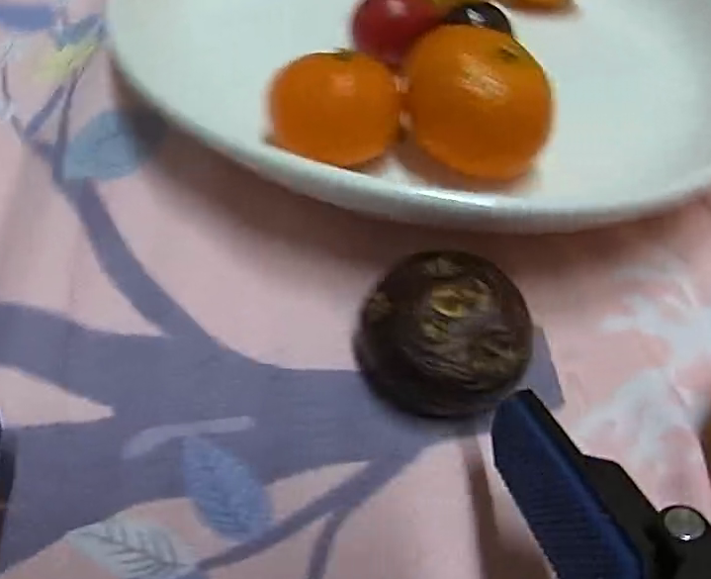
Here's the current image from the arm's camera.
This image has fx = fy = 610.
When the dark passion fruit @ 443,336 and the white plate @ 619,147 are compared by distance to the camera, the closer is the dark passion fruit.
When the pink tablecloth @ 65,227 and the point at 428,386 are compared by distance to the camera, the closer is the point at 428,386.
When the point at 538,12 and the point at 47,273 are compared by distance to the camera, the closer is the point at 47,273.
